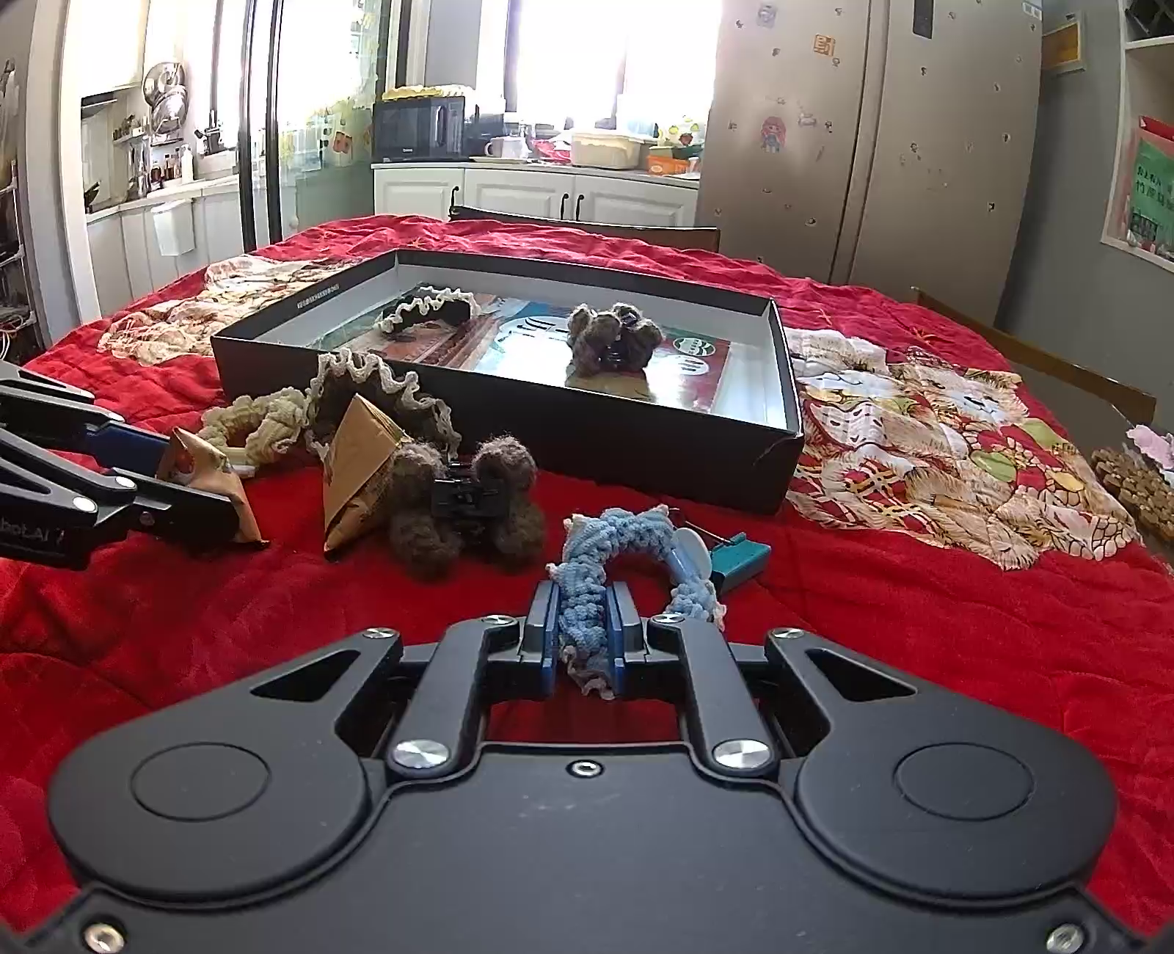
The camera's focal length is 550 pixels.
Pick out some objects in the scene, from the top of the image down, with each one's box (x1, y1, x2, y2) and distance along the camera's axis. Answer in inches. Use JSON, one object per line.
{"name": "beige refrigerator", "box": [698, 0, 1042, 321], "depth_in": 42.1}
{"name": "black microwave", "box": [372, 96, 468, 162], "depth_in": 71.6}
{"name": "wooden chair", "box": [450, 205, 720, 252], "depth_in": 30.4}
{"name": "black shallow box", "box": [212, 250, 803, 513], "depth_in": 8.4}
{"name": "brown fuzzy hair clip", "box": [567, 303, 663, 376], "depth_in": 12.5}
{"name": "beige scrunchie", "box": [198, 387, 307, 467], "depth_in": 8.6}
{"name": "brown fuzzy hair clip", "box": [387, 436, 545, 578], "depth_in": 7.1}
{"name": "teal plastic object", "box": [710, 533, 771, 598], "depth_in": 7.5}

